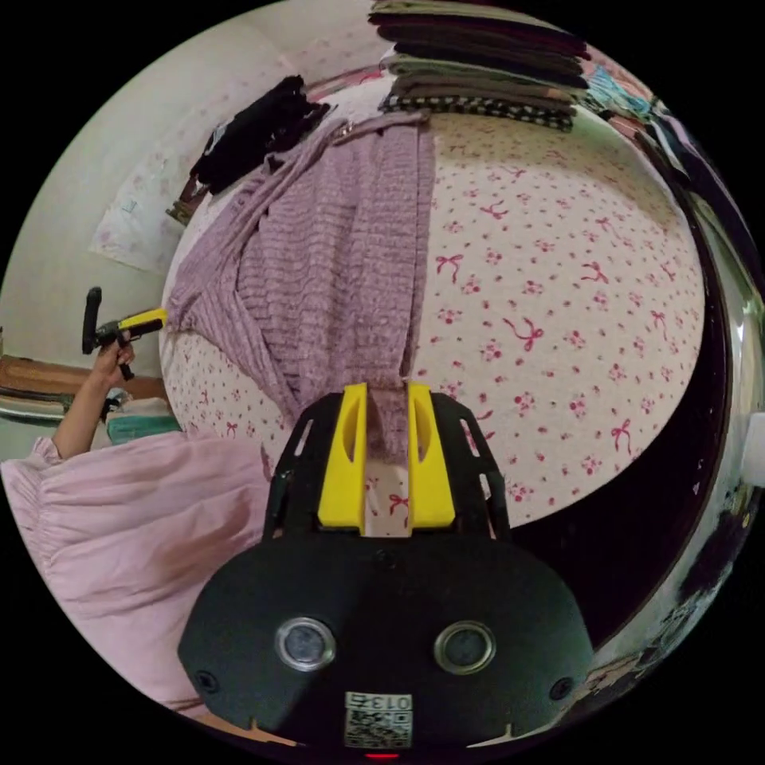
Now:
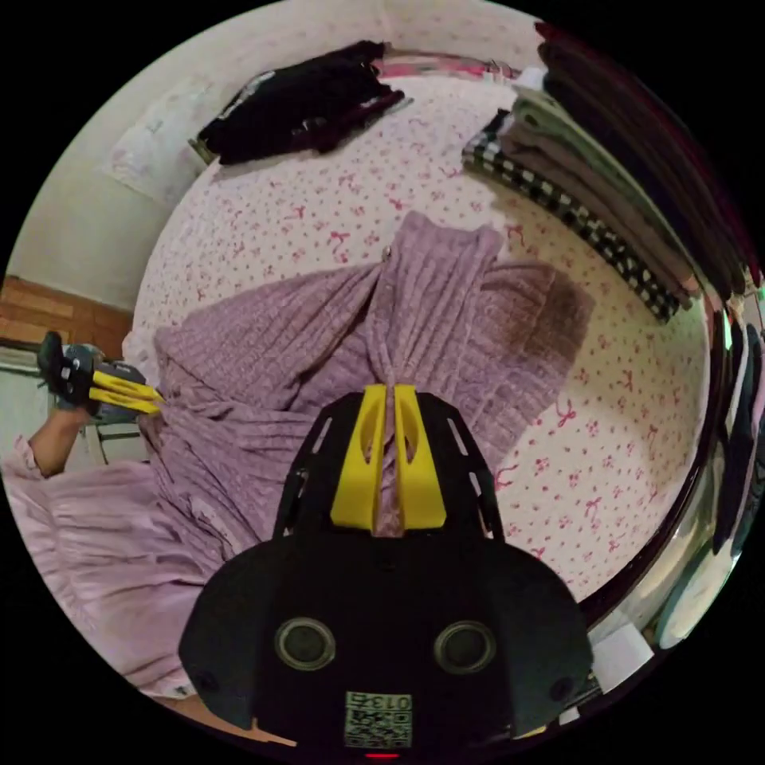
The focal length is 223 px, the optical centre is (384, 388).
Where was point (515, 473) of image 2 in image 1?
[507, 205]
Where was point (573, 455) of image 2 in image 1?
[547, 190]
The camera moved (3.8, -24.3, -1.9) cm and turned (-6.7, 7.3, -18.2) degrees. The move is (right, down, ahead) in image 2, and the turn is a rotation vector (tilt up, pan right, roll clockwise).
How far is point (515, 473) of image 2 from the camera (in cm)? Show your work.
In image 1: (507, 205)
Lens distortion: too large to triangulate
Depth by eye ≈ 18.2 cm
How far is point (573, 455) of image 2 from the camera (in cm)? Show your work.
In image 1: (547, 190)
Lens distortion: too large to triangulate
Depth by eye ≈ 17.2 cm
